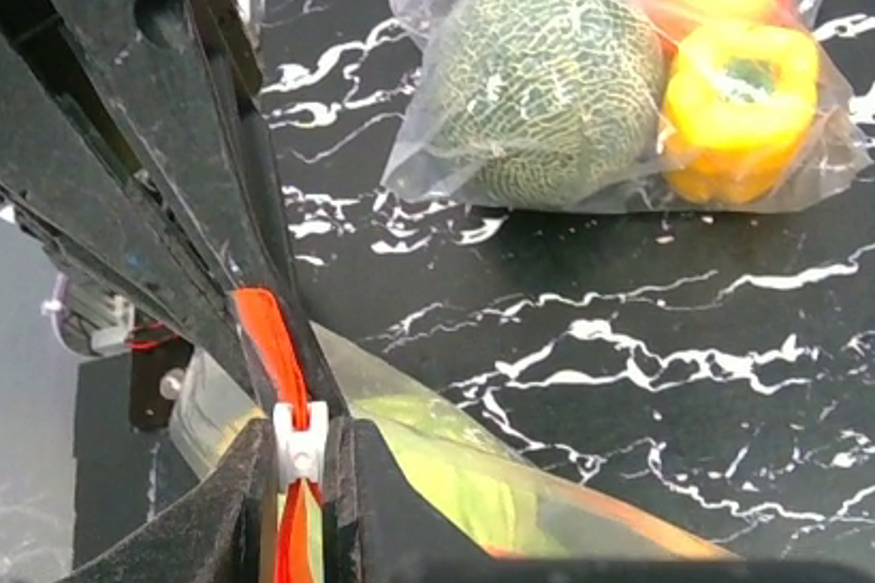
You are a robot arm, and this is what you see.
| the yellow pepper near x=741, y=101 camera range | 371 millimetres |
| the yellow pepper near x=741, y=101 measured width | 63 millimetres |
